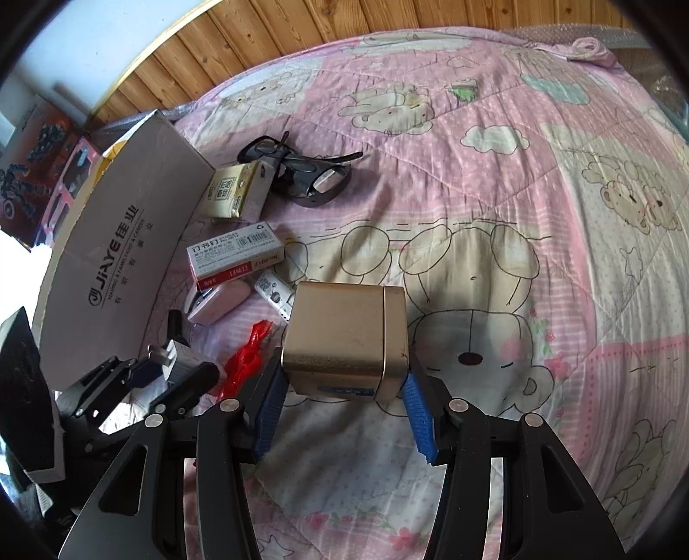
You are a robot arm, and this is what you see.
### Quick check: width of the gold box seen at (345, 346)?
Approximately 5.0 cm.

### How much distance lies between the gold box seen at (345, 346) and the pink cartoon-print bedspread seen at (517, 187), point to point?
17.3 cm or so.

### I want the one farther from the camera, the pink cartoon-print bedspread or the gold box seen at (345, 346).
The pink cartoon-print bedspread is further.

